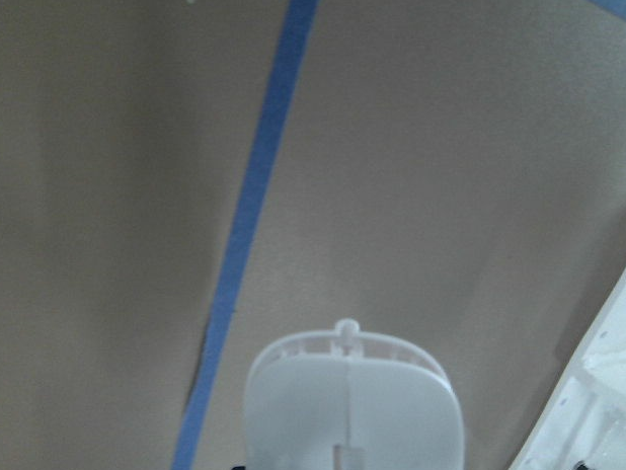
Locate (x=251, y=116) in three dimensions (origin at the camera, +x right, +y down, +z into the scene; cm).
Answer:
(-2.2, -4.2, 16.8)

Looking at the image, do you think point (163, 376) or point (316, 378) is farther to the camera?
point (163, 376)

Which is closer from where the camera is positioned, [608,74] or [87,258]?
[87,258]

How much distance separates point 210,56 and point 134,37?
0.077 ft

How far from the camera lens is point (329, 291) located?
218mm

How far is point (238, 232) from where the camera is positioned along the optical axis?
19.0 cm

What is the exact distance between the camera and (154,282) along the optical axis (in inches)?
7.18

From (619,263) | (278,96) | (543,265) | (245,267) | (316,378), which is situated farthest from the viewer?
(619,263)

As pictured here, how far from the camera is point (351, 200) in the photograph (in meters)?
0.200

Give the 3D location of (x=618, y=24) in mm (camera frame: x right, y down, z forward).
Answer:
(139, -96, 214)

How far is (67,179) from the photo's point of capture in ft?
0.516

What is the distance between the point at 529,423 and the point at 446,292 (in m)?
0.181

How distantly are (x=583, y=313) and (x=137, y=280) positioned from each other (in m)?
0.290

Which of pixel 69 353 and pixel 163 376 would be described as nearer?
pixel 69 353

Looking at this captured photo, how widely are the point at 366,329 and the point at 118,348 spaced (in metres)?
0.117

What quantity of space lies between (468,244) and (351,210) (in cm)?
7.5

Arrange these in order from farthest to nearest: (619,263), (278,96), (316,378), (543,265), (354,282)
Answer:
(619,263) → (543,265) → (354,282) → (278,96) → (316,378)

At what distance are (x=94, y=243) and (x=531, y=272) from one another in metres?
0.231

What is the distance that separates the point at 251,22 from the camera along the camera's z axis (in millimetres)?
154

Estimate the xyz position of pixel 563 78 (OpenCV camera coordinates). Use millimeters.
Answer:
(115, -72, 215)

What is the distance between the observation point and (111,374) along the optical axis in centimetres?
19.3

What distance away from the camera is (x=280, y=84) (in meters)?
0.170

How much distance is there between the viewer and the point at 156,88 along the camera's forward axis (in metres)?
0.155
